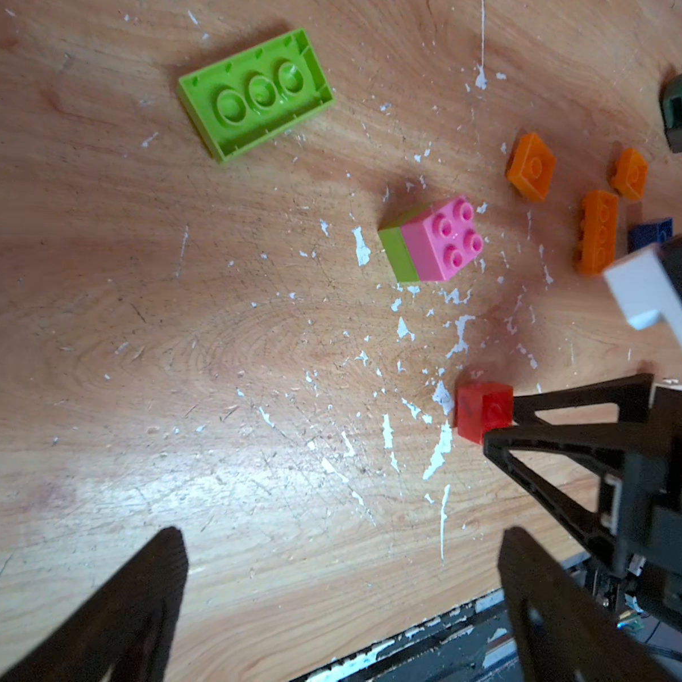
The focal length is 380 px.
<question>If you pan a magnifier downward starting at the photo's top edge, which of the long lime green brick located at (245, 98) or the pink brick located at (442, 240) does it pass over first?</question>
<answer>the long lime green brick</answer>
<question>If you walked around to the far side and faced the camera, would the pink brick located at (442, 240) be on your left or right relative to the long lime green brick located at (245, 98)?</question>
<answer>left</answer>
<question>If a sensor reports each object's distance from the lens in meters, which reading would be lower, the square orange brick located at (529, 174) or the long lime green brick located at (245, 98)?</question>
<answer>the long lime green brick</answer>
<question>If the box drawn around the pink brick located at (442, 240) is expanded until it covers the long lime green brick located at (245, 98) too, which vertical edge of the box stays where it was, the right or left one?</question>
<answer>right</answer>
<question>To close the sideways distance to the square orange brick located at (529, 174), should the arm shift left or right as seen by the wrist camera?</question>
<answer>right</answer>
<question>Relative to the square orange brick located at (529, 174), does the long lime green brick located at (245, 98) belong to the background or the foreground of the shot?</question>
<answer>the foreground</answer>
